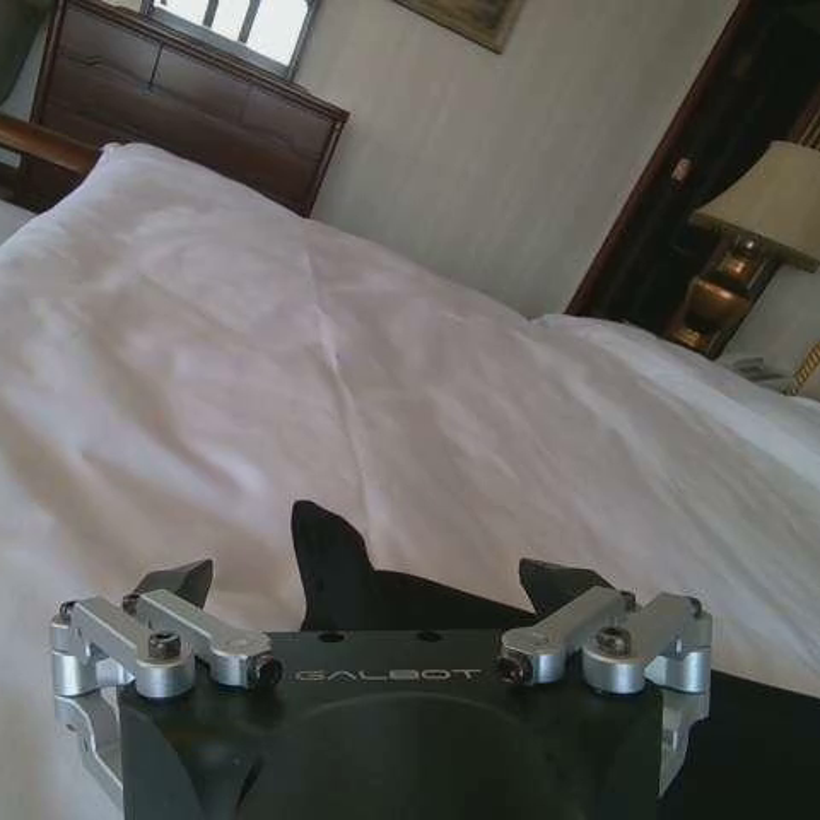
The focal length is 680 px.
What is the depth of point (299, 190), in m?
2.813
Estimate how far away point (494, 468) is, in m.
0.531
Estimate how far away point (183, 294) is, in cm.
62.0
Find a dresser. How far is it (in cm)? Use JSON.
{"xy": [125, 77], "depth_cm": 256.1}
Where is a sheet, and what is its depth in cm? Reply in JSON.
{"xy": [110, 402], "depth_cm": 38.1}
